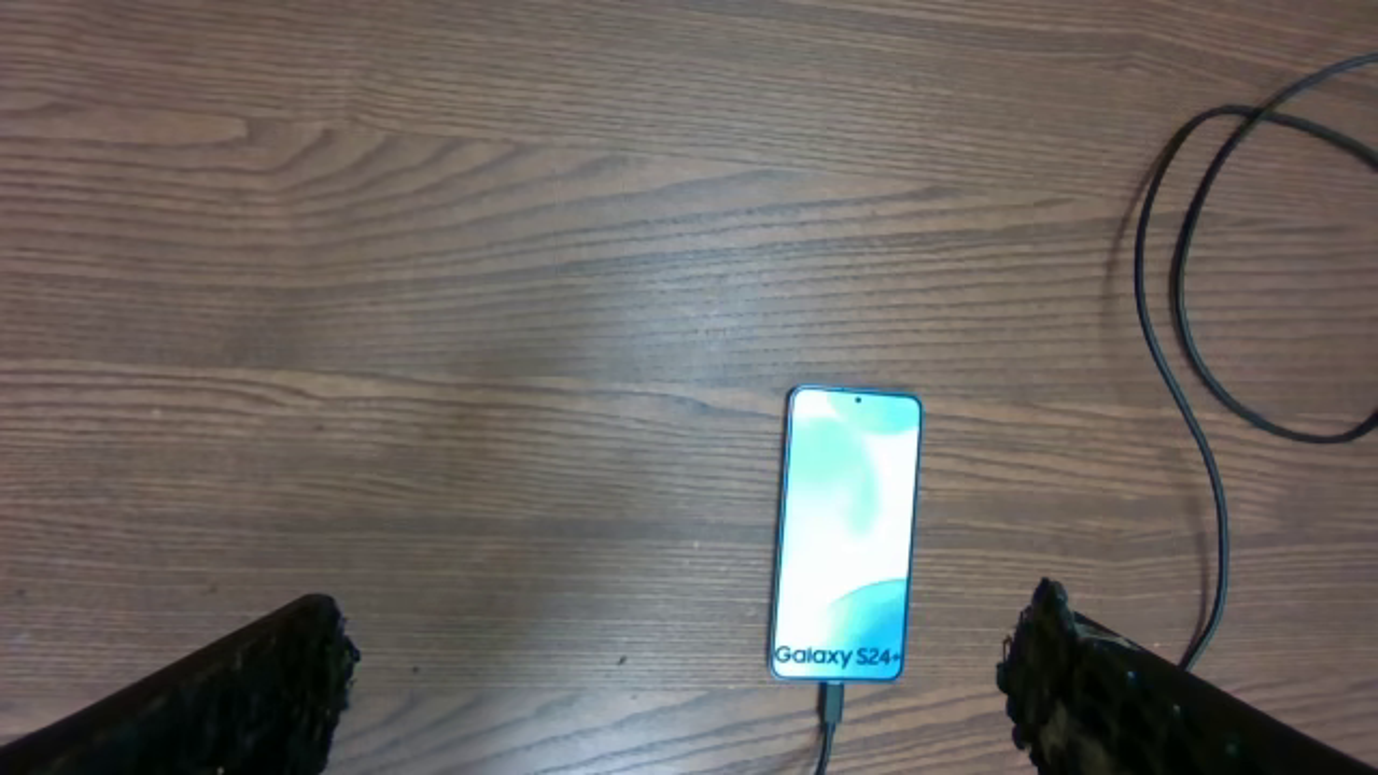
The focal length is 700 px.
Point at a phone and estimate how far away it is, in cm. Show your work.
Location: (853, 429)
Endpoints: (836, 678), (857, 391)
Apparent size = sqrt((857 - 836)**2 + (678 - 391)**2) = 288 px
Real size ~ 15.6 cm
Distance = focal length * real size / apparent size = 700 * 15.6 / 288 = 37.9 cm
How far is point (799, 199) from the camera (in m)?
0.38
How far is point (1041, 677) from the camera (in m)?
0.09
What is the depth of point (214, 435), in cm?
33.9
